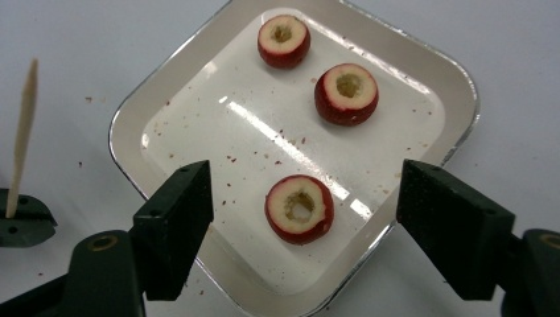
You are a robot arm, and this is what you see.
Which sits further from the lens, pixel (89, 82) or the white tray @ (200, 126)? Pixel (89, 82).
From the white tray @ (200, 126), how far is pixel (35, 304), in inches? Approx. 4.8 inches.
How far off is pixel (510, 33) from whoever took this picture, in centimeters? Approx. 15.6 centimeters.
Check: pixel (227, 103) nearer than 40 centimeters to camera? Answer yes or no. Yes.
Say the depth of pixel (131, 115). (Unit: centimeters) Approx. 16.8 centimeters.
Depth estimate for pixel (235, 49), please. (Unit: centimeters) Approx. 18.2 centimeters.
